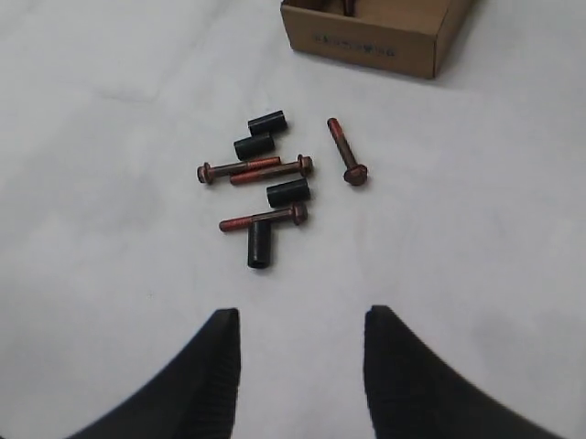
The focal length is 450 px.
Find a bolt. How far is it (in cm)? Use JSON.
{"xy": [357, 174], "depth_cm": 35.4}
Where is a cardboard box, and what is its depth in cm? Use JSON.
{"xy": [397, 36], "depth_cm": 37.3}
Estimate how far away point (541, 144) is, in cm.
34.9
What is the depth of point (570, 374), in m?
0.27
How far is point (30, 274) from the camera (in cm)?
38.8
